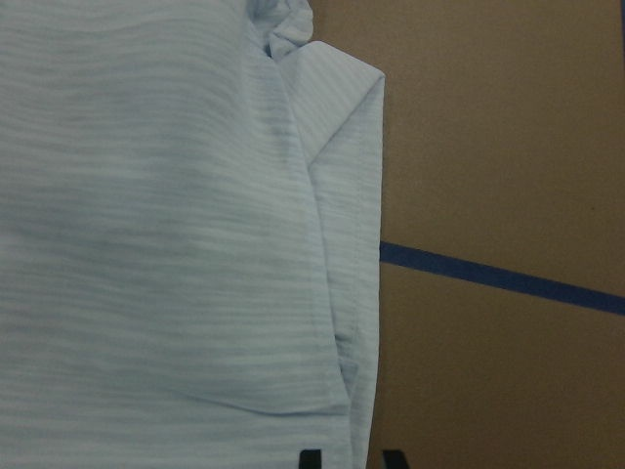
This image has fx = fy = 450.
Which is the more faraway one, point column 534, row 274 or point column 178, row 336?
Given point column 534, row 274 and point column 178, row 336, the farther one from the lens is point column 534, row 274.
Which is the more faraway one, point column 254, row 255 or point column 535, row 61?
Given point column 254, row 255 and point column 535, row 61, the farther one from the lens is point column 535, row 61.
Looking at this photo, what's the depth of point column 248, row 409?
Looking through the camera, point column 248, row 409 is about 17.6 centimeters away.
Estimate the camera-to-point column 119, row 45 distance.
The distance from the camera to point column 119, row 45 is 19.3 centimeters.
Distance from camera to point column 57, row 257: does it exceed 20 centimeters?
No.
